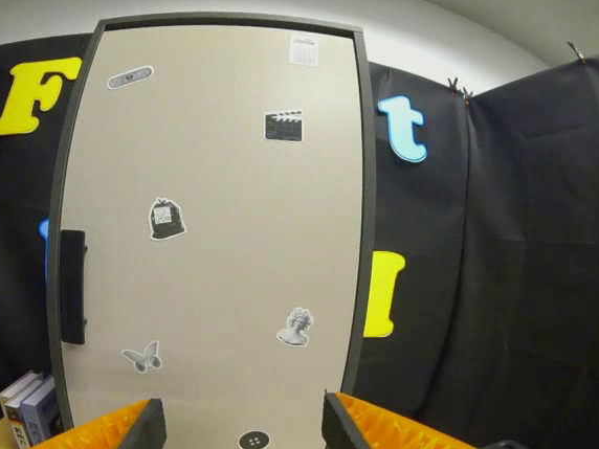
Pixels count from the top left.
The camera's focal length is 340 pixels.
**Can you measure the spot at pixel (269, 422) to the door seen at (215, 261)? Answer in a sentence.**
The door seen at (215, 261) lies at a distance from the spot at pixel (269, 422) of about 25.1cm.

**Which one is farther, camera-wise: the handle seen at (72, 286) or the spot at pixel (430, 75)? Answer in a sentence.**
Comparing the handle seen at (72, 286) with the spot at pixel (430, 75), the object at greater depth is the spot at pixel (430, 75).

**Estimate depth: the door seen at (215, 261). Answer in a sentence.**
The estimated depth of the door seen at (215, 261) from the camera is 36.4cm.

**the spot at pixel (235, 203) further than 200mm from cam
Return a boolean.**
True

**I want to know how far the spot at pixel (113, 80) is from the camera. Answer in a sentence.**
The spot at pixel (113, 80) appears at a camera distance of 35.5cm.

